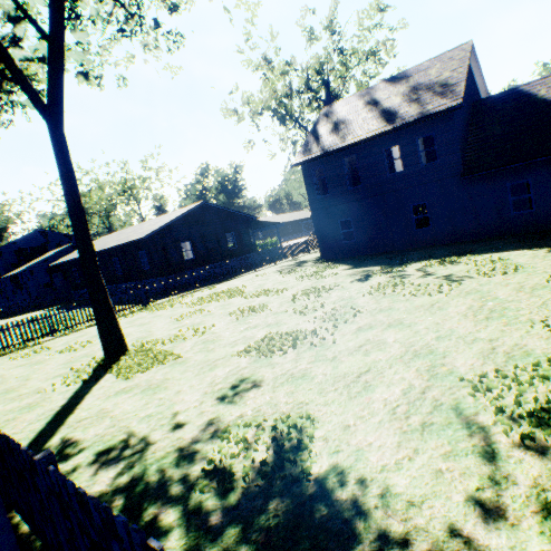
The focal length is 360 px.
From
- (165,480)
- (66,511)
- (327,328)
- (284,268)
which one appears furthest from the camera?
(284,268)

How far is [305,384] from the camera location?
6.31 meters

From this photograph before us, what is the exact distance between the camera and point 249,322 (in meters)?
11.9

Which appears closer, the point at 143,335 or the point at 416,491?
the point at 416,491

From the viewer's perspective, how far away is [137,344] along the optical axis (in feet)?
41.9

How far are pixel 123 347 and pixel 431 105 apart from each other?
61.4ft

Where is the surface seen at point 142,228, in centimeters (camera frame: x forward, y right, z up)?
(3449, -1228, 446)

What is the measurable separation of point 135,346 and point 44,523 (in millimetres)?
8795

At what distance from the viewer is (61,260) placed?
136 feet

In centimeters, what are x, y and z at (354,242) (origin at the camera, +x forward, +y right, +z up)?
(2317, 526, 219)

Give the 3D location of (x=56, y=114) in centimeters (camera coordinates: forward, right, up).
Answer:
(1053, -610, 454)

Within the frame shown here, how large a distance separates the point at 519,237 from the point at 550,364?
13797 mm

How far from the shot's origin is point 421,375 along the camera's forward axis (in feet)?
18.0

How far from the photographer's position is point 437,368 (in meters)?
5.61

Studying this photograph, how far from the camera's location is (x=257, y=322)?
11627 millimetres

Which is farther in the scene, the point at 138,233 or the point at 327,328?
the point at 138,233

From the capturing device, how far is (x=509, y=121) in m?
18.0

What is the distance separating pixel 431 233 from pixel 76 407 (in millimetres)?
18344

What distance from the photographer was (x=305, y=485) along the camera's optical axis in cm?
387

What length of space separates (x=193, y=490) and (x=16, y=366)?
505 inches

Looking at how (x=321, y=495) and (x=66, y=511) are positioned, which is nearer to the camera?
(x=66, y=511)

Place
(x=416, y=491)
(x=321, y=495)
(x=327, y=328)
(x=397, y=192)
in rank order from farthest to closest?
1. (x=397, y=192)
2. (x=327, y=328)
3. (x=321, y=495)
4. (x=416, y=491)

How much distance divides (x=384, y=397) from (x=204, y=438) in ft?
8.88
